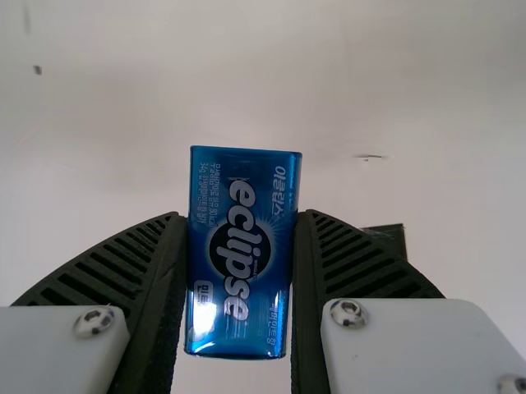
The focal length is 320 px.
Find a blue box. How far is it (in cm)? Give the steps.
Position in the image: (243, 189)
Opposite edges: (233, 358), (246, 149)
Size in pixels = √((246 − 233)² + (358 − 149)²) = 209 px
True size ≈ 7.5 cm
Distance from the camera = focal length × true size ÷ size in pixels = 320 × 7.5 ÷ 209 = 11.5 cm
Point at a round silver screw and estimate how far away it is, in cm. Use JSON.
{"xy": [348, 312], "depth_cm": 6.7}
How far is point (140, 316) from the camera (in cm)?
7.4
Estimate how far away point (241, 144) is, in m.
0.245
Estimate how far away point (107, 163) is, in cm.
23.4
